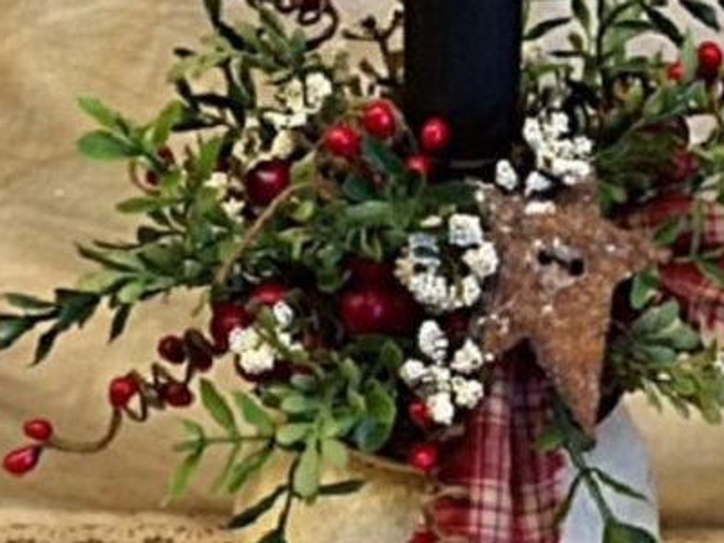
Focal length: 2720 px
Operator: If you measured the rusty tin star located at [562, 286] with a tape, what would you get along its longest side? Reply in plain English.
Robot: close to 5.4 centimetres
